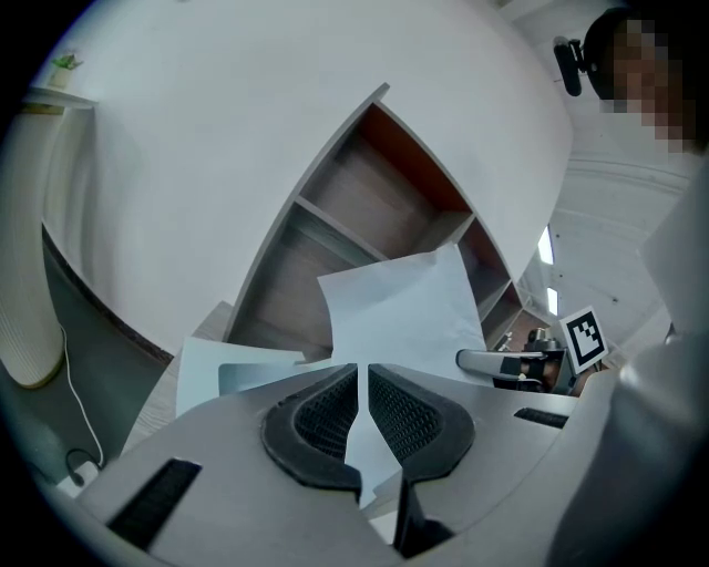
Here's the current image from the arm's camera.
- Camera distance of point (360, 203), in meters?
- Close to 0.382 m.
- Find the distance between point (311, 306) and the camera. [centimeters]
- Estimated at 45.7 cm.
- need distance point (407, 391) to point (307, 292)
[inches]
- Around 15.8 in.
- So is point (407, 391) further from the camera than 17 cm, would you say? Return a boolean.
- false
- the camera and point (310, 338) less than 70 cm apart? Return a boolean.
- true
